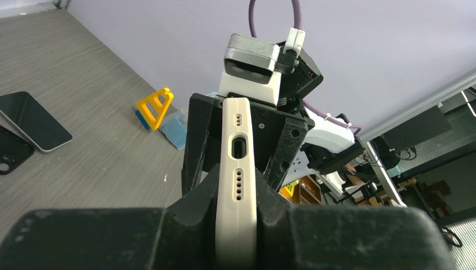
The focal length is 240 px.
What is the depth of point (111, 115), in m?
0.669
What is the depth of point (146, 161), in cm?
66.8
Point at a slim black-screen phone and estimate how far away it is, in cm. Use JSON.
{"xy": [25, 113], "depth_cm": 50.4}
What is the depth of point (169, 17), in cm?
75.4
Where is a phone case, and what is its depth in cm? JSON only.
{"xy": [17, 150], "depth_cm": 46.0}
